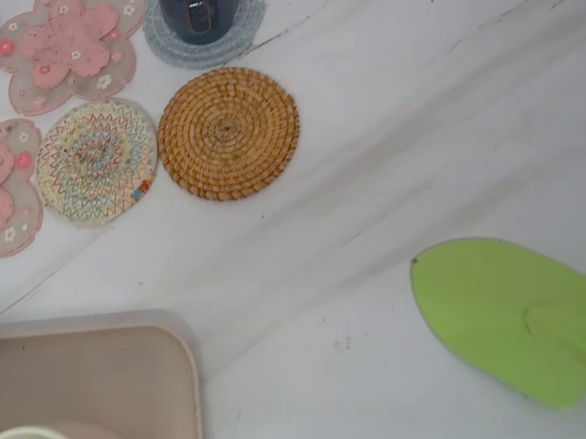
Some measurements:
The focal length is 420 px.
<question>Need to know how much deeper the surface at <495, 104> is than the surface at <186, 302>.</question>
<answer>61 millimetres</answer>
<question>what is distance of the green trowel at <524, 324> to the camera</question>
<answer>290 millimetres</answer>
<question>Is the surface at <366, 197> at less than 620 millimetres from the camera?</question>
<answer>yes</answer>
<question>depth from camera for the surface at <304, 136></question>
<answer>332 millimetres</answer>
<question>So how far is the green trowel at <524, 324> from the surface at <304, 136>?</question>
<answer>169 millimetres</answer>
